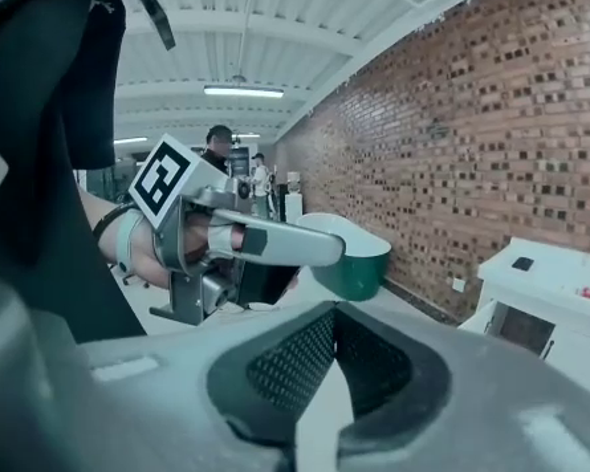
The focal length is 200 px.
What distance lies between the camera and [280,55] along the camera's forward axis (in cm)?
216.4

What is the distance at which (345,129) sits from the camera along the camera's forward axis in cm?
227.3

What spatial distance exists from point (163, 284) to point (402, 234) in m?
1.844

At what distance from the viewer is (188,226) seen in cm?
15.3

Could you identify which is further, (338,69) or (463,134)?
(338,69)

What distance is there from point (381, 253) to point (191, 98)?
470.7 cm

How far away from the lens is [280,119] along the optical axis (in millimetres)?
4825

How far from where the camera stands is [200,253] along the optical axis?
157mm

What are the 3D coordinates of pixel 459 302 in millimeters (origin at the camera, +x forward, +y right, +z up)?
(1167, 1169, -545)

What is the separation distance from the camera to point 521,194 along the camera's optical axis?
650 mm

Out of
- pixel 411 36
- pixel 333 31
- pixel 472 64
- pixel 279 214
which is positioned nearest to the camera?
pixel 472 64

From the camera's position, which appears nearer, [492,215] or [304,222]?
[492,215]

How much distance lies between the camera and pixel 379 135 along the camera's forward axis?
169.8 cm

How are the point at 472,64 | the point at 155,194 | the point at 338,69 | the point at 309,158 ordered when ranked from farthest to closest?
1. the point at 309,158
2. the point at 338,69
3. the point at 472,64
4. the point at 155,194

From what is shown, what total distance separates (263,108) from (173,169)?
17.324 ft

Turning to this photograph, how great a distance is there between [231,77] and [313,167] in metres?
2.139

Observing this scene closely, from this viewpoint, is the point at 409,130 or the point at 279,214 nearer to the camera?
the point at 409,130

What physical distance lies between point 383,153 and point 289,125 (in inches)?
146.16

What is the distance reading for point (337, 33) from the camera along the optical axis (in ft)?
5.267

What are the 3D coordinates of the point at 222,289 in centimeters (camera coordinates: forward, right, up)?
(17.3, -6.2, -4.6)

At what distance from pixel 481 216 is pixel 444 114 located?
76.8 centimetres

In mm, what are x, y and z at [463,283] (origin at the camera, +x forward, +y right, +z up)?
(1122, 1161, -382)

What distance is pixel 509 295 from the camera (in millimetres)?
516
